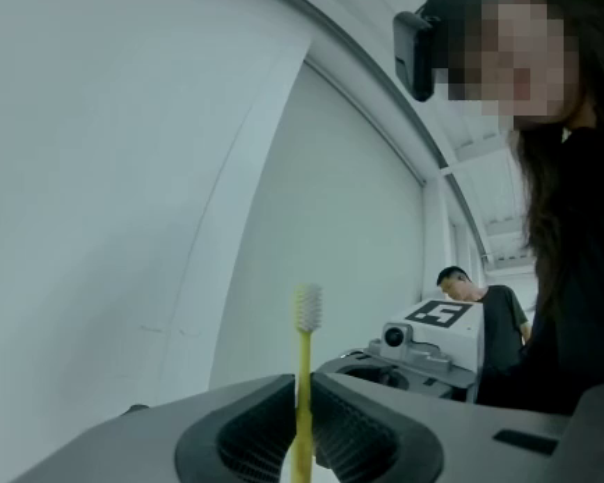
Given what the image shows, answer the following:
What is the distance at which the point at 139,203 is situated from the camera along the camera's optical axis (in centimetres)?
34.7

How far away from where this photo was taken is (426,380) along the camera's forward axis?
0.384 ft

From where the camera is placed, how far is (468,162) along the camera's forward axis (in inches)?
62.34

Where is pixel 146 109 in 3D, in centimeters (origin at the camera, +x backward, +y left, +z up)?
(-38.0, 34.5, 31.3)

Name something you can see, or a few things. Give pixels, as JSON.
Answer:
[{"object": "yellow toothbrush", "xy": [302, 415]}]

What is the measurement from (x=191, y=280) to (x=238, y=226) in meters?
0.16

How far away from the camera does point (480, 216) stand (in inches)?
85.30

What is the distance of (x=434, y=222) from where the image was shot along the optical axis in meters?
1.62

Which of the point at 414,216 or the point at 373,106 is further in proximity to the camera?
the point at 414,216

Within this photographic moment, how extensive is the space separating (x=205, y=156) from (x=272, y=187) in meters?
0.31

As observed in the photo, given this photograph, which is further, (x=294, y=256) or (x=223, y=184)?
(x=294, y=256)

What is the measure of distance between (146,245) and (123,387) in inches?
10.55

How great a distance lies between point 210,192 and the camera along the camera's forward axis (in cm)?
44.3

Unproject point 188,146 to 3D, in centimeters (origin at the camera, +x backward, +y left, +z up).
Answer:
(-42.8, 25.1, 21.9)

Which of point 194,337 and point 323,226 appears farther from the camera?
point 323,226

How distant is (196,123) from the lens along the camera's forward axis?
451 millimetres

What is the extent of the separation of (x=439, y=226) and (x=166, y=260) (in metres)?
1.87

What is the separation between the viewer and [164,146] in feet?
1.30
